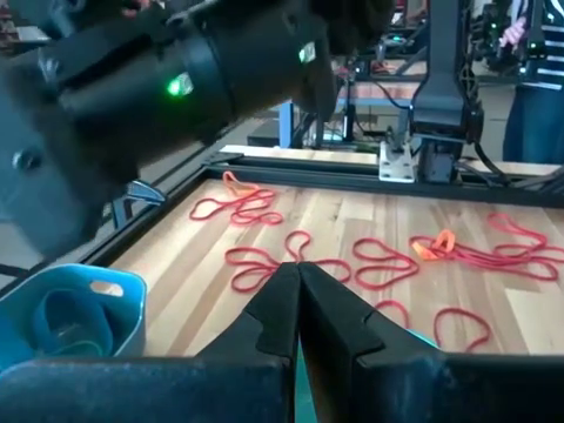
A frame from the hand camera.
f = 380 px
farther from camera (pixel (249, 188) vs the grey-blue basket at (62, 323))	pixel (249, 188)
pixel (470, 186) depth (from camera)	550 mm
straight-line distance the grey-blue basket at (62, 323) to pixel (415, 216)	421 mm
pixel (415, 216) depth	510 mm
